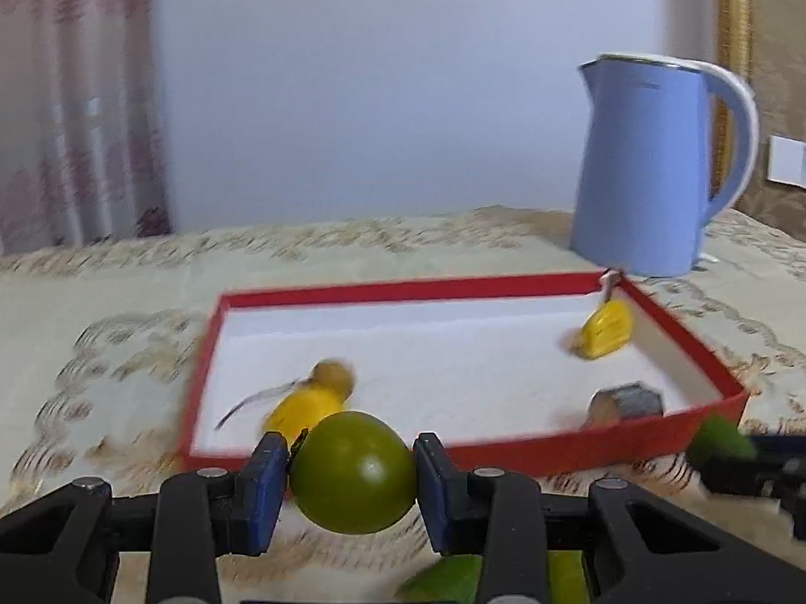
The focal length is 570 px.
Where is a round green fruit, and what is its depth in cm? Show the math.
Pixel: (352, 474)
Opposite edges: (310, 519), (396, 433)
Apparent span = √((396 - 310)² + (519 - 433)²) = 122 px
True span ≈ 3.0 cm
Distance = focal length × true span / apparent span = 570 × 3.0 / 122 = 14.0 cm
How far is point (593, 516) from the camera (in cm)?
8.7
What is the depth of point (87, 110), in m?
1.099
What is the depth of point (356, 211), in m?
1.296
